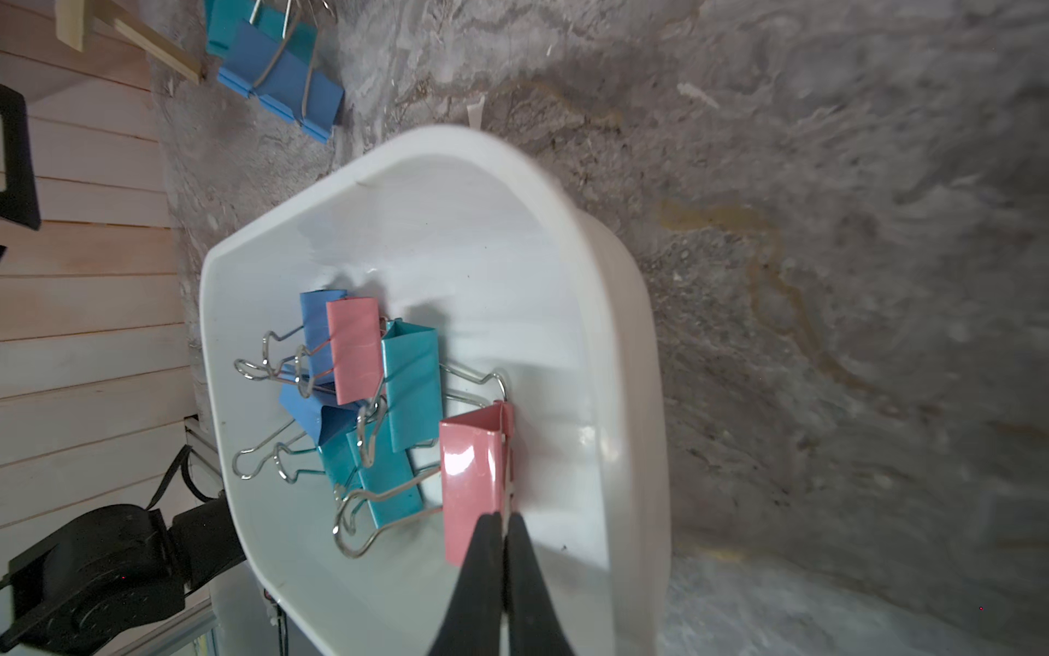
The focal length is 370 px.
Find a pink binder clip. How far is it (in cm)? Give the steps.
Position in the image: (355, 324)
Edges: (352, 297), (362, 398)
Size in pixels = √((362 - 352)² + (398 - 297)²) = 101 px
Actual size ≈ 5.1 cm
Distance = focal length · actual size / size in pixels = 370 · 5.1 / 101 = 18.7 cm
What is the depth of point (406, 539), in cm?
19.4
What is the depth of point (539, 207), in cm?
6.3
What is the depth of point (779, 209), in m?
0.10
